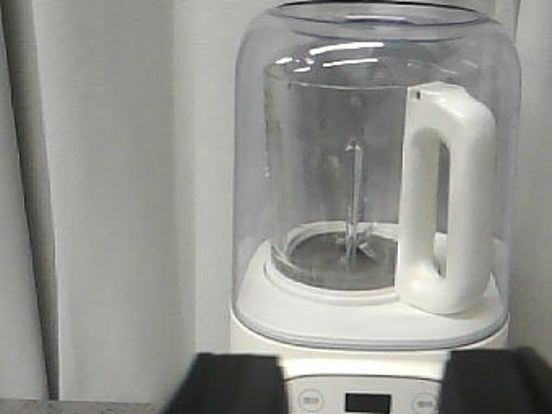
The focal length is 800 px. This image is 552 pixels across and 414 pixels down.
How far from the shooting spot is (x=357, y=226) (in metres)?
0.566

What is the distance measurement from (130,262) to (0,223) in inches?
4.38

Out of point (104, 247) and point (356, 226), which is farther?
point (104, 247)

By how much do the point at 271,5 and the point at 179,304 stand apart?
0.280 m

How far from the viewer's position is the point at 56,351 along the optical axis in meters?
0.764

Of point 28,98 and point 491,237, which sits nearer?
point 491,237

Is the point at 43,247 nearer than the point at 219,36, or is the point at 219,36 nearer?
the point at 219,36

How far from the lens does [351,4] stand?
59.0 centimetres

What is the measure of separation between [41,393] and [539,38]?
543mm

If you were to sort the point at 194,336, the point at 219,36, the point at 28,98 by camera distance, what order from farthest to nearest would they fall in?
the point at 194,336 → the point at 28,98 → the point at 219,36

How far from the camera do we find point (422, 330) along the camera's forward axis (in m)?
0.517

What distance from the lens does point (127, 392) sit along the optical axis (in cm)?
75.6

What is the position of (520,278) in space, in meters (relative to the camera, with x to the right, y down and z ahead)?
(0.211, 0.062, 0.679)

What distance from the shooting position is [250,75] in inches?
21.46

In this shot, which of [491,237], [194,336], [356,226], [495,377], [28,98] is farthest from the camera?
[194,336]

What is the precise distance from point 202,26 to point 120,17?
6.6 cm

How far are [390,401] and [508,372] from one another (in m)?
0.423

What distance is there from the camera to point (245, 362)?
10.6 centimetres

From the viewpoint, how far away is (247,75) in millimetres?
550

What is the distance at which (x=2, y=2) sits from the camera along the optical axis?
674 mm

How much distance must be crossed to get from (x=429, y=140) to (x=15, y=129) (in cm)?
36.7

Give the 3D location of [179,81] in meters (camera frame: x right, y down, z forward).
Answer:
(-0.079, -0.104, 0.681)

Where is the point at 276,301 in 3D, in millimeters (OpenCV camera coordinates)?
(1, 64, 551)
